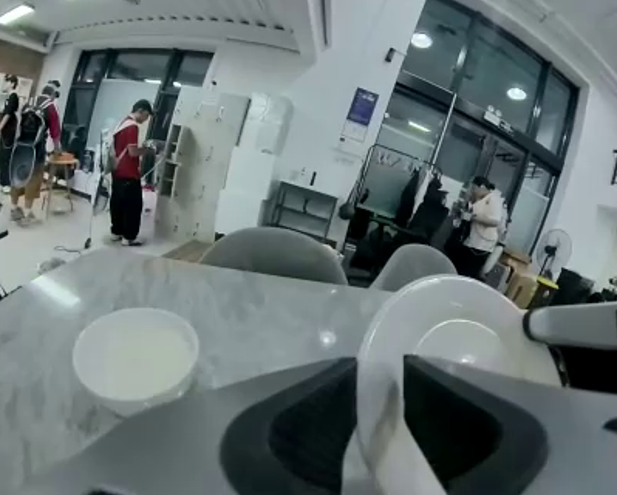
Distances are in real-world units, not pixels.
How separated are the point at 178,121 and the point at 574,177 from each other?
6.12 meters

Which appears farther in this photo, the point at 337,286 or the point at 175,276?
the point at 337,286

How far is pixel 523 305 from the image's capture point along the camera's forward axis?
249.1 centimetres

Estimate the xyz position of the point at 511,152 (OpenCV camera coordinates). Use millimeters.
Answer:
(3213, -1628, 2711)

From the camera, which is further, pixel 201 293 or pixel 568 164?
pixel 568 164

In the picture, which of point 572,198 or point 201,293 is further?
point 572,198

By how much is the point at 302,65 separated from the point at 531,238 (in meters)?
4.79

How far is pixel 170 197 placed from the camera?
258.1cm

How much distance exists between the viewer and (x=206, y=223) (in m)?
2.84

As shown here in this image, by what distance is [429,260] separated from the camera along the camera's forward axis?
806 mm

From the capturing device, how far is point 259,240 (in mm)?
486

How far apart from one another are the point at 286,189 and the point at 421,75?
2596 mm

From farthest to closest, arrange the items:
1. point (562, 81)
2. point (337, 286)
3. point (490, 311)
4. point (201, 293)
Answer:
point (562, 81), point (337, 286), point (201, 293), point (490, 311)

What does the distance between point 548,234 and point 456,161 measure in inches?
88.32

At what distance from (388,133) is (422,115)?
61.2cm

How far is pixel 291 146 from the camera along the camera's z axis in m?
2.90

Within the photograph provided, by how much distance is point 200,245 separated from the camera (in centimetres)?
281.1

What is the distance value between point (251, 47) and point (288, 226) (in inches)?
96.98

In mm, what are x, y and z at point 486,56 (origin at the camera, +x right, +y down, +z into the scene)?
(2644, -3219, 2401)

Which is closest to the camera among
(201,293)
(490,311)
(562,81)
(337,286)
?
(490,311)

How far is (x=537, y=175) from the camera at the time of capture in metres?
2.75

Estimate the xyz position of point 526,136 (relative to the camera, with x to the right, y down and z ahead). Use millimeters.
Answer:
(3453, -1906, 2521)

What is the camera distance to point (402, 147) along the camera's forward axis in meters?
2.97
